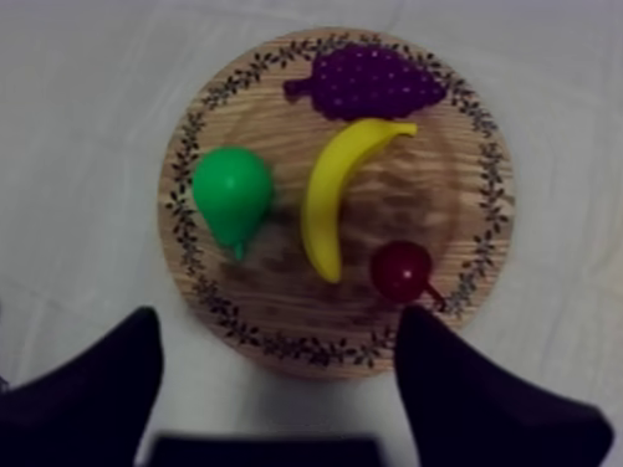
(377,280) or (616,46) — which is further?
(616,46)

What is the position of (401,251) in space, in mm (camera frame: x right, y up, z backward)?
(66, -13, -355)

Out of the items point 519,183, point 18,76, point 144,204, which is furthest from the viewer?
point 18,76

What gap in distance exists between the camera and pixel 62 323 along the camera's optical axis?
16.47 inches

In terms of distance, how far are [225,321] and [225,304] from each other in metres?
0.014

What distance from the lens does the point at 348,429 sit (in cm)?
37.9

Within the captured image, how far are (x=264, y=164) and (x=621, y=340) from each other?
0.352 m

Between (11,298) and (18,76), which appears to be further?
(18,76)

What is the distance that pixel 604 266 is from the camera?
0.375m

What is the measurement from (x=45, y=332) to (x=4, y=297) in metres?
0.067

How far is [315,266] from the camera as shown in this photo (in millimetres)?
382

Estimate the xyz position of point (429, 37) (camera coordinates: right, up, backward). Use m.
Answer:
(0.111, 0.183, -0.418)

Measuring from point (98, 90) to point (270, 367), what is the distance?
0.323 meters

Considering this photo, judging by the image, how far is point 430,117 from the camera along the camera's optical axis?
0.400m

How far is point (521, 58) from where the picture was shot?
16.00 inches

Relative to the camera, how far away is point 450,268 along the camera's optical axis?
0.380 meters

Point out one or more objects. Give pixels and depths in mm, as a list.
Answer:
- small red fruit (403, 267): 351 mm
- banana (336, 186): 371 mm
- pear (230, 193): 360 mm

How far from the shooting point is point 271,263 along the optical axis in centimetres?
40.4
